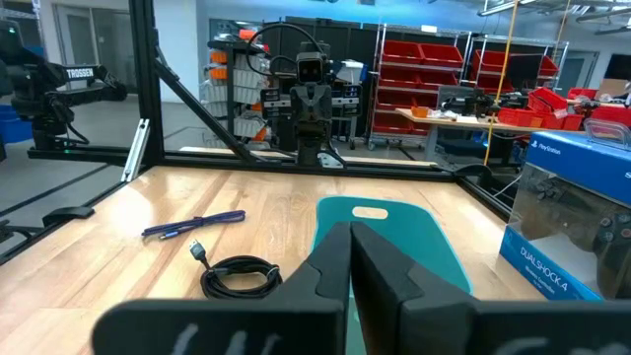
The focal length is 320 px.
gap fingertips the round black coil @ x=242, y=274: 298 millimeters
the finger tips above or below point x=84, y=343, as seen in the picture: above
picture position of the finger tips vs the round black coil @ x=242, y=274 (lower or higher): higher
